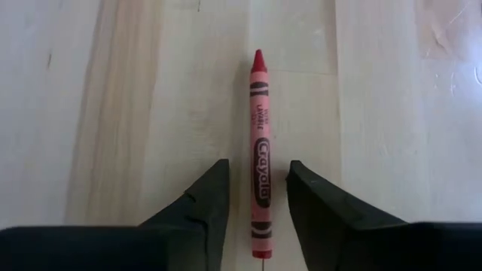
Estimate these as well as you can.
How far into the scene is the red crayon, counting from the camera? Answer in centimetres.
=> 9.6 cm
wrist camera: gripper needs up or down to point at the red crayon?
=> up
For alignment with the red crayon, what lateral step should the arm take? Answer in centimetres.
=> 0.3 cm left
